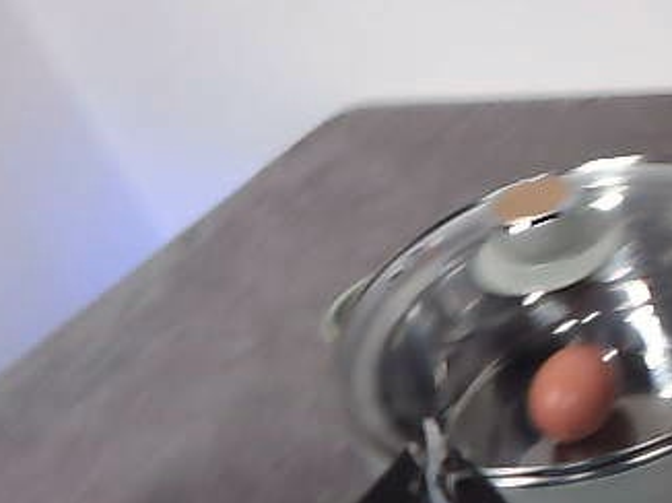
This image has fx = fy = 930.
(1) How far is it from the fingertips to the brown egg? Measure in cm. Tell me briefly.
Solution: 34.8 cm, roughly.
